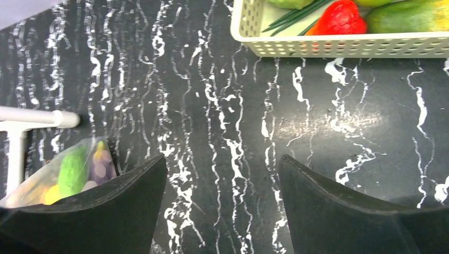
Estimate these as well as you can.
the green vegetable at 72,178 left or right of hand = left
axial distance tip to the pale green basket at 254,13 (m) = 0.262
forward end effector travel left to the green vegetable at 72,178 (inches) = 4.3
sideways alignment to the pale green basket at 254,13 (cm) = 4.9 right
